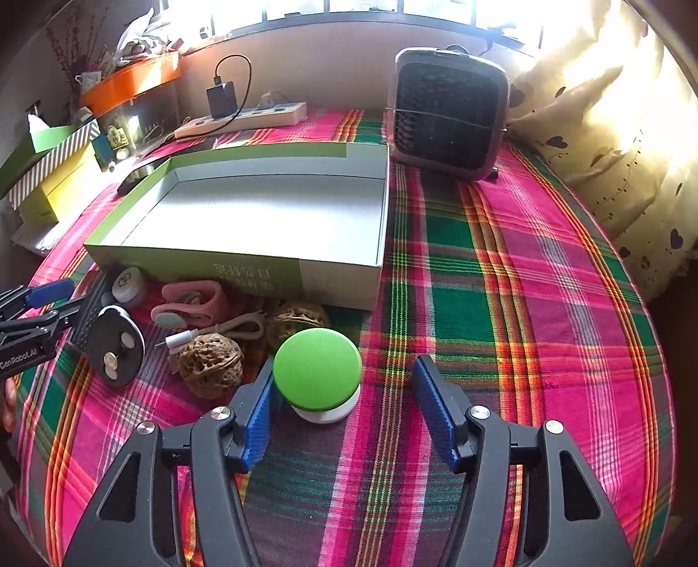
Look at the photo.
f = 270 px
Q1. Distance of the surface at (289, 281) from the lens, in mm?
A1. 129

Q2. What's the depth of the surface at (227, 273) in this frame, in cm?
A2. 13

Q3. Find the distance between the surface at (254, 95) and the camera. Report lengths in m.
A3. 0.45

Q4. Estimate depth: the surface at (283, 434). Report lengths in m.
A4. 0.10

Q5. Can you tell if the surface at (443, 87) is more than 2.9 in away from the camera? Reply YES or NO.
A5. YES.

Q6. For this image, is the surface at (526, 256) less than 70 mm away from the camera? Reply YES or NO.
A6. NO.

